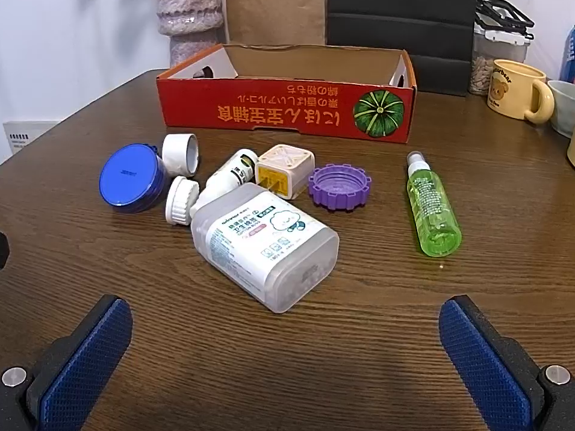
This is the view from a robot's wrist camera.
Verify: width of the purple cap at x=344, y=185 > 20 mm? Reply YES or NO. YES.
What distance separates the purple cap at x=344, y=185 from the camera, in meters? 0.315 m.
